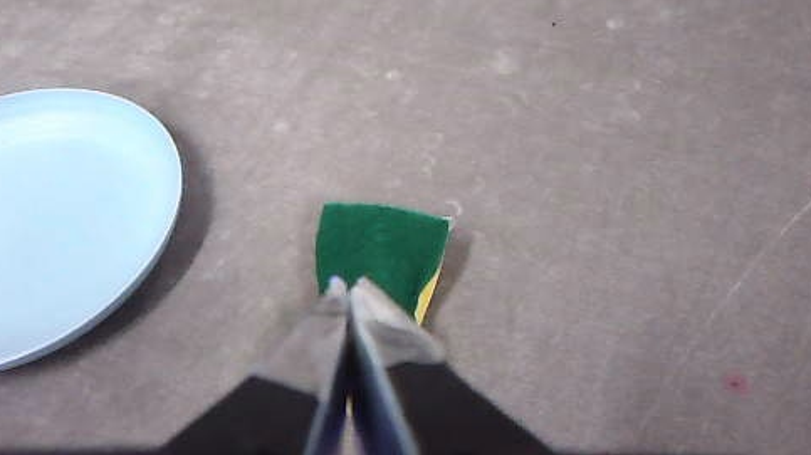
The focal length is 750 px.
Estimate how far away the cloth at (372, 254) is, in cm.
37.5
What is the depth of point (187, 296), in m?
0.404
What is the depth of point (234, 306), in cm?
39.8
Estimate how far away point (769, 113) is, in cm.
45.9
